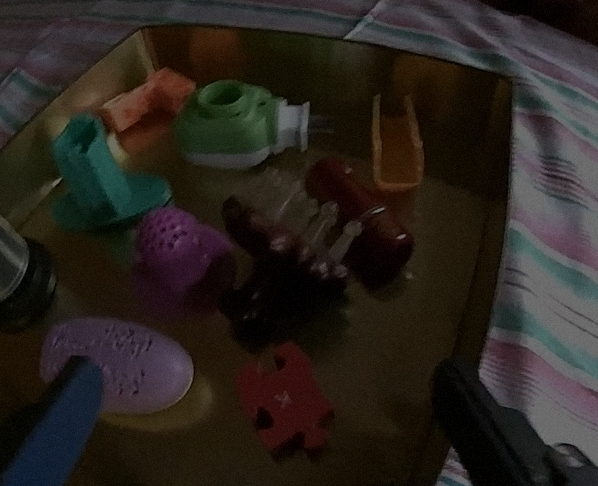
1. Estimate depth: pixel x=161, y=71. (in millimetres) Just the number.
306
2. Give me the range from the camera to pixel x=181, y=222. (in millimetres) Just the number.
194
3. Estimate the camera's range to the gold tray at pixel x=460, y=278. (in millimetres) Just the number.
215
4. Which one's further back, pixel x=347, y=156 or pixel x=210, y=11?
pixel x=210, y=11
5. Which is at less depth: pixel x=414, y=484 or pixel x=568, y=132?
pixel x=414, y=484
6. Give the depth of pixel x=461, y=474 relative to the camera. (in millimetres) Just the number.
161
